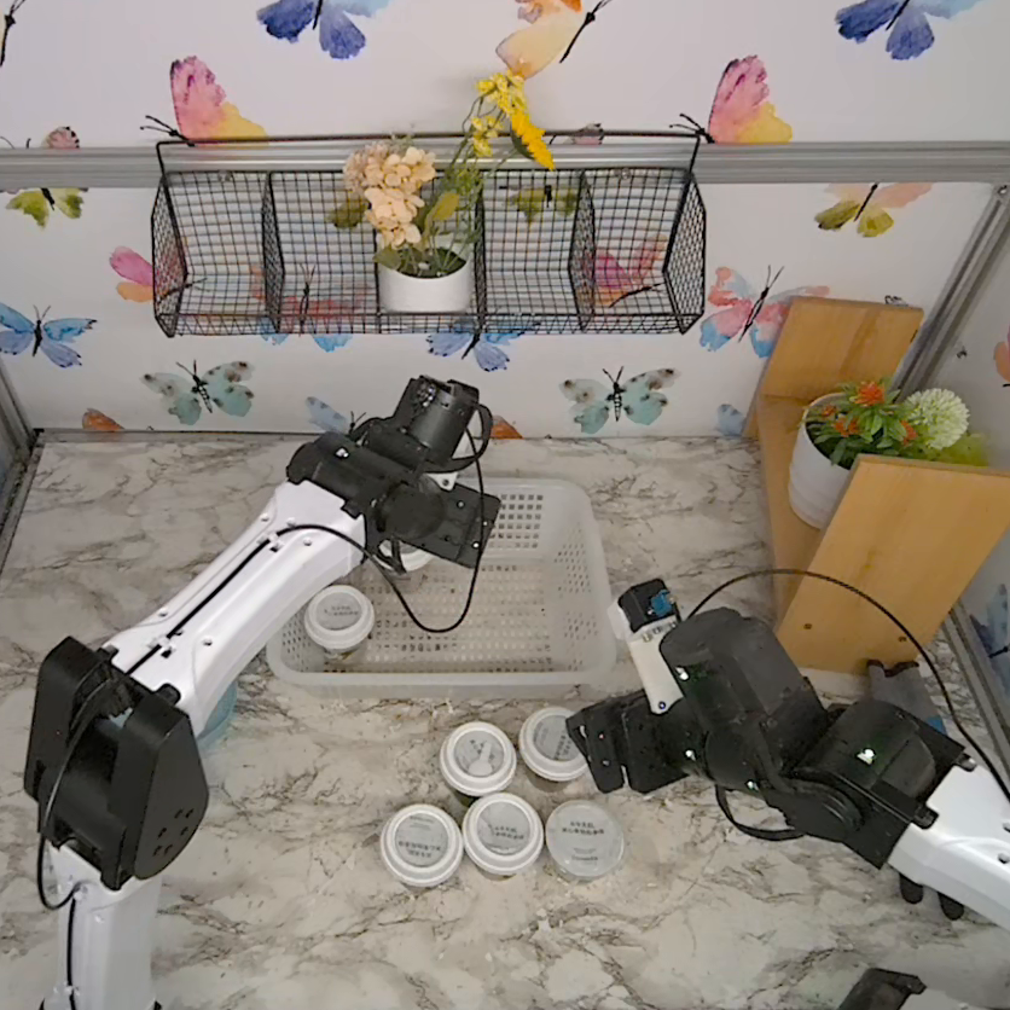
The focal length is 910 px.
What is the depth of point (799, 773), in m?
0.530
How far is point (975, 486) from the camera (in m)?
0.799
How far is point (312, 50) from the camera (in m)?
0.887
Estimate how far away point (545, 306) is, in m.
1.001
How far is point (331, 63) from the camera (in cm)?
90.1
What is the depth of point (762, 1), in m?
0.855
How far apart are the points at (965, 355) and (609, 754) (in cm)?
77.7
